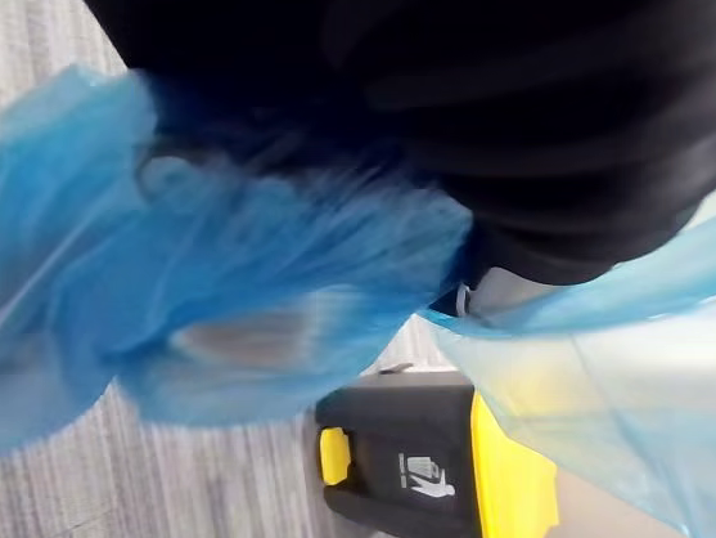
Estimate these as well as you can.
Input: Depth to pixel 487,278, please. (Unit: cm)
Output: 9.9 cm
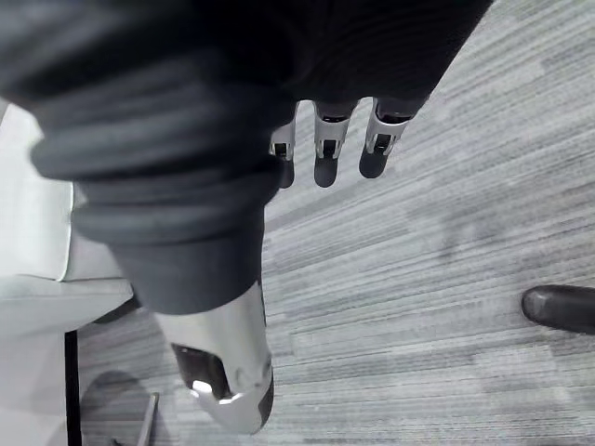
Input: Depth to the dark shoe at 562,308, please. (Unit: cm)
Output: 42.1 cm
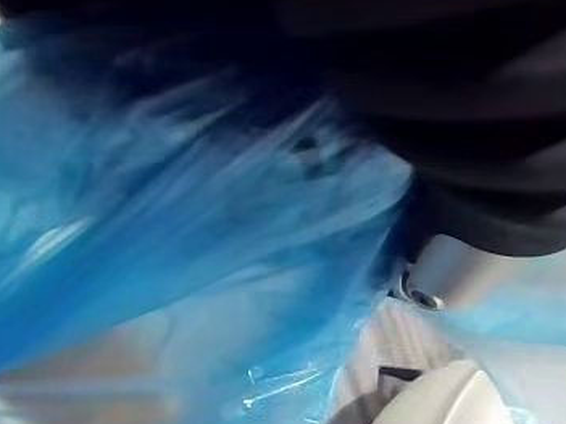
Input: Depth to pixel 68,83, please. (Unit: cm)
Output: 9.5 cm
